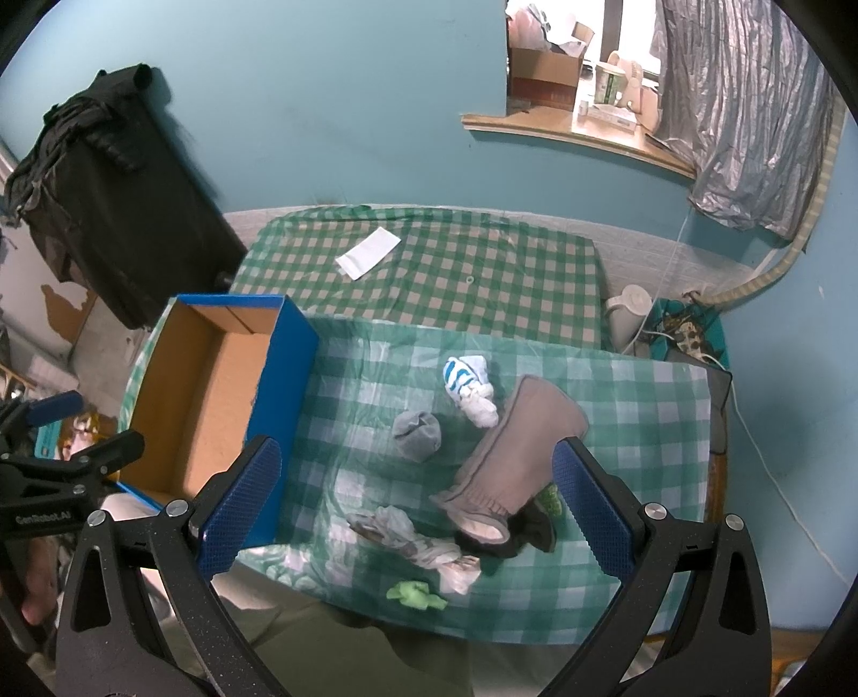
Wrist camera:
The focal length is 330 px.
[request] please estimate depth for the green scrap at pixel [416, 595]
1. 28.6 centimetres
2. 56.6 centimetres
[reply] 1. 28.6 centimetres
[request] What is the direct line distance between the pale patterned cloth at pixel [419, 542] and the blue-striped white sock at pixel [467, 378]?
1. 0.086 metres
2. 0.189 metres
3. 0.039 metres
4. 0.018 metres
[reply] 2. 0.189 metres
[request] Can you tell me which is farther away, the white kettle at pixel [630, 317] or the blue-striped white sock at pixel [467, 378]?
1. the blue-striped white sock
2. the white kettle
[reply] 2. the white kettle
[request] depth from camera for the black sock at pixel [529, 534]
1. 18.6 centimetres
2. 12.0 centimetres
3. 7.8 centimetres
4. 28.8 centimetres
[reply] 4. 28.8 centimetres
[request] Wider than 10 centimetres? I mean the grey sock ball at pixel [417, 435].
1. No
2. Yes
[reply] 1. No
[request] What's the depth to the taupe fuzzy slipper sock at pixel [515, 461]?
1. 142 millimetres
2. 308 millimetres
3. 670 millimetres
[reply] 2. 308 millimetres
